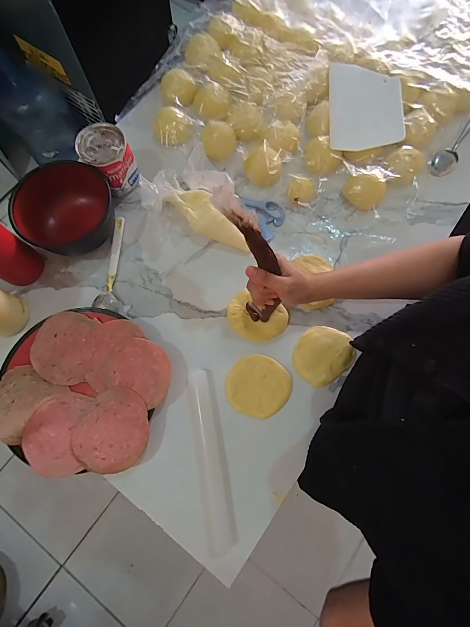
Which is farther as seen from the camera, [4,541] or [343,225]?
[4,541]

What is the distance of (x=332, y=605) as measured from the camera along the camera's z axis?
18.31 inches

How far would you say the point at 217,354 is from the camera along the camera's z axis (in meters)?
0.46

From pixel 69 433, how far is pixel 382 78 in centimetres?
77.8

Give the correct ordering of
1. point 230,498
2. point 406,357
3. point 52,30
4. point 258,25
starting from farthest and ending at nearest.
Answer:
point 52,30 → point 258,25 → point 230,498 → point 406,357

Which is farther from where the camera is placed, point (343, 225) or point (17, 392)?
point (343, 225)

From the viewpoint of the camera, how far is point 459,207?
532 mm

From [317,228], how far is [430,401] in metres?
0.36

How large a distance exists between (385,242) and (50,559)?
1.48 m

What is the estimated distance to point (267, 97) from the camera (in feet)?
1.72

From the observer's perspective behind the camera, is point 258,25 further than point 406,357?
Yes

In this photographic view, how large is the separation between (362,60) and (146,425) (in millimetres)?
722

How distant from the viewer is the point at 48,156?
1.37m

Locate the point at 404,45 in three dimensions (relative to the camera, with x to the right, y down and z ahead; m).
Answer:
(0.318, -0.502, 0.577)

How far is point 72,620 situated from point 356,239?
1516mm

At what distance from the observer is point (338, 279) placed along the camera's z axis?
1.318 feet

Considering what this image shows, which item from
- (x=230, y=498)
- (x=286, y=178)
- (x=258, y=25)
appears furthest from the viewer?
(x=258, y=25)

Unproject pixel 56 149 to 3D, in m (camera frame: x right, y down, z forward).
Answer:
(-0.812, -0.746, 1.403)

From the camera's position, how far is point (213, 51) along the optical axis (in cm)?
56.2

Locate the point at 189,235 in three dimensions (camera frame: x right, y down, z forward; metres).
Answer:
(-0.077, -0.131, 0.515)

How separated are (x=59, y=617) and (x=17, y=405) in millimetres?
1171

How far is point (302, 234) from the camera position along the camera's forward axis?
51.7 cm

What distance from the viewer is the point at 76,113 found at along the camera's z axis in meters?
1.44
